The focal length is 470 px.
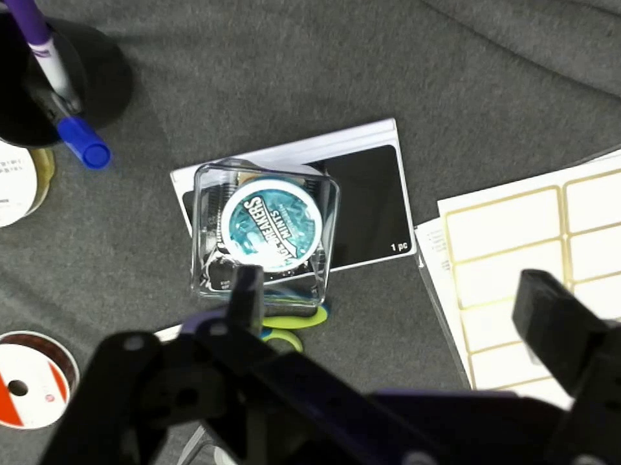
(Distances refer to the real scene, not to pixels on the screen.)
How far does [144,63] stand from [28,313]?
10.47 inches

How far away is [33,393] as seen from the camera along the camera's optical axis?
1.522 ft

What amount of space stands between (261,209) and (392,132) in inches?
5.49

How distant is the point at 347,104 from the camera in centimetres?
40.2

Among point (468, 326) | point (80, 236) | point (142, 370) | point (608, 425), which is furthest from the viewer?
point (468, 326)

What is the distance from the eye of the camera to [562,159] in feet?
1.383

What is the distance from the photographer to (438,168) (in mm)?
422

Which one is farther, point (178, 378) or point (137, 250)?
point (137, 250)

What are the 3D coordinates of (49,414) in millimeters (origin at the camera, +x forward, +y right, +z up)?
(472, -261, -183)

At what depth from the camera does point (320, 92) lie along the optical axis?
399mm

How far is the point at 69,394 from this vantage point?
46.6 centimetres

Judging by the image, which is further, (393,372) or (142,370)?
(393,372)

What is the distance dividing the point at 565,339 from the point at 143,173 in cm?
37.0

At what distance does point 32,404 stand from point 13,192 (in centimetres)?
21.4

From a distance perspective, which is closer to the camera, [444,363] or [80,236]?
[80,236]

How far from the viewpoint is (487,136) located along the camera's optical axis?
16.25 inches

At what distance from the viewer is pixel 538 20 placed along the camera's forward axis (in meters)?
0.382

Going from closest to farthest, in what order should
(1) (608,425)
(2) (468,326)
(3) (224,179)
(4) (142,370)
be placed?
(1) (608,425) → (4) (142,370) → (3) (224,179) → (2) (468,326)

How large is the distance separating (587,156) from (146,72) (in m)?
0.386

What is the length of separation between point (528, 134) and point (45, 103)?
15.11 inches

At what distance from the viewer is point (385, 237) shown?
1.425ft

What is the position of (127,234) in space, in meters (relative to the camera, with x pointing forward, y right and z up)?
(0.438, -0.169, -0.002)

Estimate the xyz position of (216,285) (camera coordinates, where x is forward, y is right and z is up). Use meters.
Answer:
(0.431, -0.086, -0.049)
